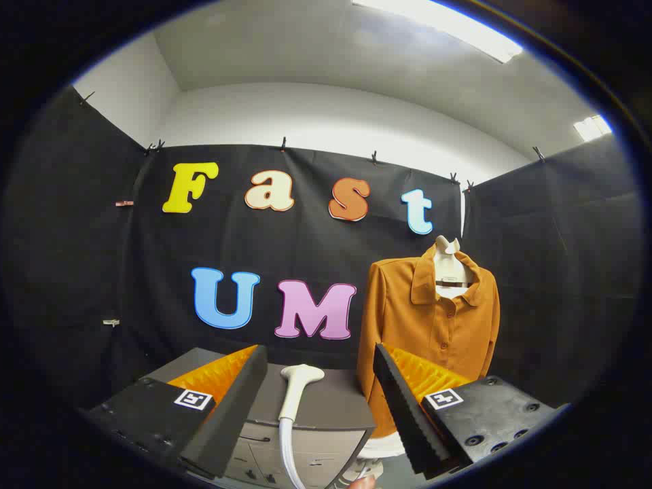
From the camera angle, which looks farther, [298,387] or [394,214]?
[394,214]

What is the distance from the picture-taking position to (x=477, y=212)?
113.4 centimetres

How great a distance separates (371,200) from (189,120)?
1338 mm

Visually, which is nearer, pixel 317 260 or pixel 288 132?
pixel 317 260

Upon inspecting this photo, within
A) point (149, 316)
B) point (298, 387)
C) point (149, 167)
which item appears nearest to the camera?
point (298, 387)

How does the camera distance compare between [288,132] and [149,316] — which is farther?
[288,132]

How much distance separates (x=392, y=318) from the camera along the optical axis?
18.52 inches

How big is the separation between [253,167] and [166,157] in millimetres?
549

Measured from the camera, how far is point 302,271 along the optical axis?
998 mm

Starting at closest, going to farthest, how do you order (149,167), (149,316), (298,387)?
(298,387) → (149,316) → (149,167)

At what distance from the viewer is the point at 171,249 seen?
2.867 feet

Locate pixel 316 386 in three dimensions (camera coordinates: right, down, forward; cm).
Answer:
(-2.2, 42.2, 46.7)

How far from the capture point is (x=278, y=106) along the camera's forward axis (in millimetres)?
1173

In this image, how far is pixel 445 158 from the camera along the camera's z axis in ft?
4.333

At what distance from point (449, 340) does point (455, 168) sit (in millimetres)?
1401

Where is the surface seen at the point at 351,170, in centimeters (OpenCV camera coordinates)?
(13.8, -46.0, 113.1)

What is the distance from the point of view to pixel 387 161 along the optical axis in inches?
47.60

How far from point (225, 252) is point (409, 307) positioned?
0.806 metres

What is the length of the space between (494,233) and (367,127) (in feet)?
3.519

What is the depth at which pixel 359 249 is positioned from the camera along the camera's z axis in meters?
1.060

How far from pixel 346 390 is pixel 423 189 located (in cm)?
121.8

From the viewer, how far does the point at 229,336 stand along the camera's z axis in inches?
34.67

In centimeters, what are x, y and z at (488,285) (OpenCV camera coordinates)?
(47.2, 12.9, 50.6)
